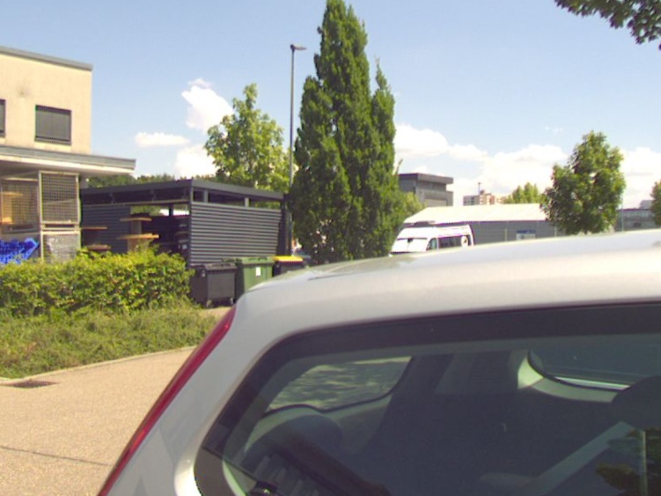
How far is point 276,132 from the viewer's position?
113 feet

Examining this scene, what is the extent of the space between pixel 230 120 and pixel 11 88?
27.9ft

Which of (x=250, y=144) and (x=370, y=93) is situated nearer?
(x=370, y=93)

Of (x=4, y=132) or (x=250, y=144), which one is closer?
(x=4, y=132)

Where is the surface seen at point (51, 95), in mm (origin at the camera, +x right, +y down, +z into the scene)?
(-10698, -5676, 32786)

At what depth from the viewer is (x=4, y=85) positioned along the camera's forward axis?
102 ft

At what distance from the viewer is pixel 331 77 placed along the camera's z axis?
2743 cm

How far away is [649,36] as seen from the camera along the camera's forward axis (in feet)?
36.2

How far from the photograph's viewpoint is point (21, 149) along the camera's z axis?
94.3 feet

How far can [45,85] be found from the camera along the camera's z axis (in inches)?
1282

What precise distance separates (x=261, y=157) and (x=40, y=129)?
8.52m

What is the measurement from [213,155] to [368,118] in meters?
9.90

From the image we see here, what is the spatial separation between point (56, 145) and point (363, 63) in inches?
508

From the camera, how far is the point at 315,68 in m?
27.8

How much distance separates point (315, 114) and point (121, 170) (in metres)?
8.68

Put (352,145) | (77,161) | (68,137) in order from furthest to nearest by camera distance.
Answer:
(68,137)
(77,161)
(352,145)

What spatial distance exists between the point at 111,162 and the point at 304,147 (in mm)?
8161

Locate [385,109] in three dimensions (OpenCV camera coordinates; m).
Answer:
(1.62, -4.08, 26.88)

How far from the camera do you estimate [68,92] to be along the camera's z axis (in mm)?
33374

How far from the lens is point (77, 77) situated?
3371cm

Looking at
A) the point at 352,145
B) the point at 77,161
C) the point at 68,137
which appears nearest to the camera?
the point at 352,145

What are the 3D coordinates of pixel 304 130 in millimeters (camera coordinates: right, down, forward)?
(-850, -3599, 27798)
